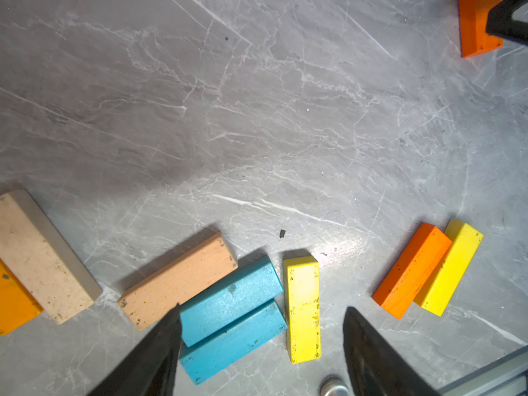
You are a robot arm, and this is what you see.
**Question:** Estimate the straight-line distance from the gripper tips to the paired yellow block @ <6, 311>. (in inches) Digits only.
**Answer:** 7.4

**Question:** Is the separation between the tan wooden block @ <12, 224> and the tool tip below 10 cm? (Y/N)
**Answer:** N

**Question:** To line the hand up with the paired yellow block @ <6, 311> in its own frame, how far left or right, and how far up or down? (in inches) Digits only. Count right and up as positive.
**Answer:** -7.0, -1.9

